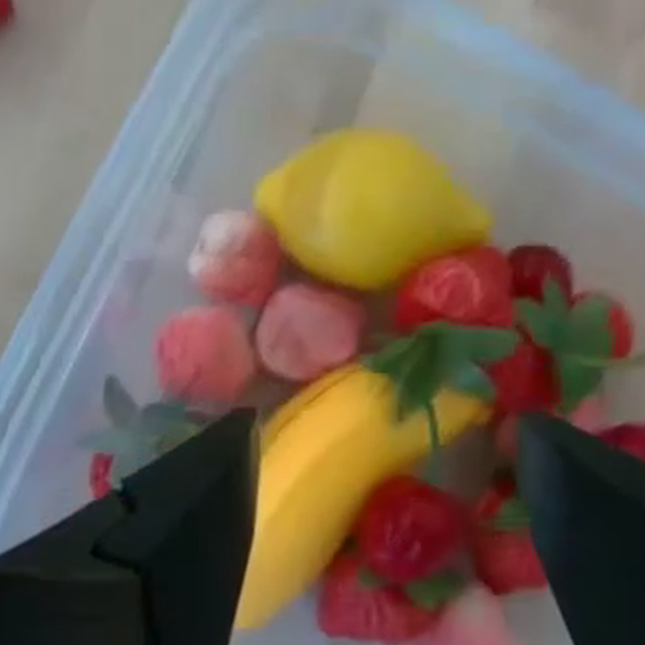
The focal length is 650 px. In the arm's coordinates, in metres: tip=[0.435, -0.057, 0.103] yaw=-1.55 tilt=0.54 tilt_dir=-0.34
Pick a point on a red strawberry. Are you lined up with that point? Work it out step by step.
Red strawberry: at (411, 524)
Where the gripper would land: (327, 432)
Gap right in the image ≈ 0.021 m
Gap up in the image ≈ -0.022 m
Image right, in the arm's axes = (cos(yaw), sin(yaw)) = (cos(-1.55), sin(-1.55)) = (0.021, -1.000)
Image up, in the arm's axes = (-sin(yaw), cos(yaw)) = (1.000, 0.021)
Move = gap right × image right + gap up × image up = 0.021 × (0.021, -1.000) + (-0.022) × (1.000, 0.021) = (-0.022, -0.021) m
New position = tip + move = (0.435, -0.057) + (-0.022, -0.021) = (0.413, -0.078) m
Distance to move = √((-0.022)² + (-0.021)²) = 0.030 m
Lined up (within 0.02 m)? 0.030 ≥ 0.02, so no
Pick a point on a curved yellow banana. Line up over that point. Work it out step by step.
Curved yellow banana: at (340, 445)
Where the gripper would land: (327, 432)
Gap right in the image ≈ 0.003 m
Gap up in the image ≈ -0.003 m
Image right, in the arm's axes = (cos(yaw), sin(yaw)) = (cos(-1.55), sin(-1.55)) = (0.021, -1.000)
Image up, in the arm's axes = (-sin(yaw), cos(yaw)) = (1.000, 0.021)
Move = gap right × image right + gap up × image up = 0.003 × (0.021, -1.000) + (-0.003) × (1.000, 0.021) = (-0.003, -0.003) m
New position = tip + move = (0.435, -0.057) + (-0.003, -0.003) = (0.432, -0.060) m
Distance to move = √((-0.003)² + (-0.003)²) = 0.004 m
Lined up before moving (within 0.02 m)? 0.004 < 0.02, so yes
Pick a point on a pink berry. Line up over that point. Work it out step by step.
Pink berry: at (203, 354)
Where the gripper would land: (327, 432)
Gap right in the image ≈ -0.032 m
Gap up in the image ≈ 0.020 m
Image right, in the arm's axes = (cos(yaw), sin(yaw)) = (cos(-1.55), sin(-1.55)) = (0.021, -1.000)
Image up, in the arm's axes = (-sin(yaw), cos(yaw)) = (1.000, 0.021)
Move = gap right × image right + gap up × image up = -0.032 × (0.021, -1.000) + 0.020 × (1.000, 0.021) = (0.019, 0.032) m
New position = tip + move = (0.435, -0.057) + (0.019, 0.032) = (0.454, -0.025) m
Distance to move = √(0.019² + 0.032²) = 0.037 m
Lined up before moving (within 0.02 m)? 0.037 ≥ 0.02, so no
